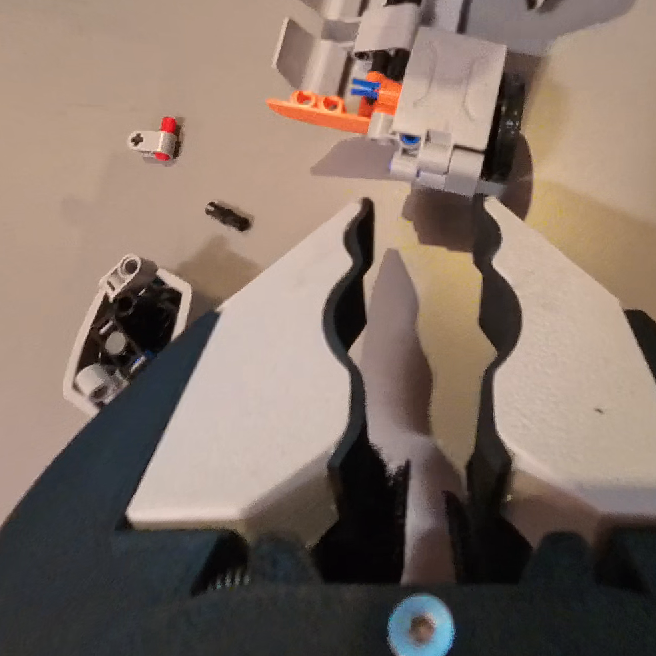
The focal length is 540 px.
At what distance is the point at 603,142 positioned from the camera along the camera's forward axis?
0.150 meters

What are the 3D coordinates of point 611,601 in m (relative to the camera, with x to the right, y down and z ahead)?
(0.027, 0.026, 0.051)

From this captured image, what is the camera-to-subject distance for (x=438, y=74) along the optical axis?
0.129 meters

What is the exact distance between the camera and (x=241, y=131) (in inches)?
7.71

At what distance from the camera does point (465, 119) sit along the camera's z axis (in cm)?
12.5

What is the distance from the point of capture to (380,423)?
169 mm

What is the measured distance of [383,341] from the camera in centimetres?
17.0

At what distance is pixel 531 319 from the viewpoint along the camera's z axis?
0.286 feet

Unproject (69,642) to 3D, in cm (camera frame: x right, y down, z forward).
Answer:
(-2.3, 2.9, 6.2)

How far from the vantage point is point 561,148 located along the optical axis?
154mm

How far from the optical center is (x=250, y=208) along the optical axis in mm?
191
